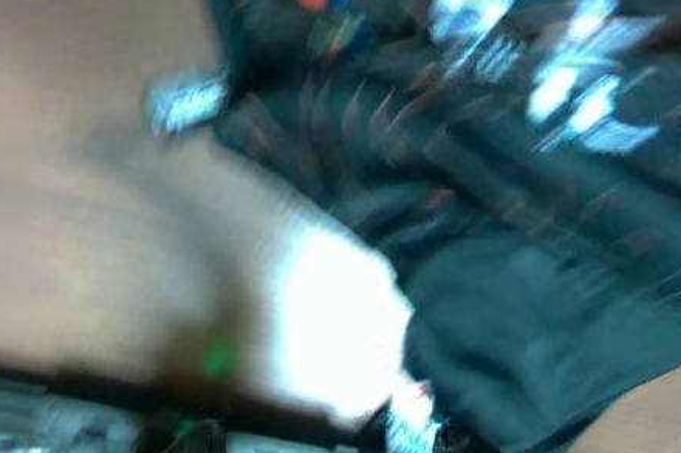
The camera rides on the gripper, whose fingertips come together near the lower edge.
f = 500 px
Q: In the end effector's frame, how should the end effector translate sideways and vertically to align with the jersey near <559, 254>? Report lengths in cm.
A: right: 12.5 cm; down: 4.0 cm
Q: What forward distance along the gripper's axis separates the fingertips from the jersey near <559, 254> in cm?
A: around 17.7 cm
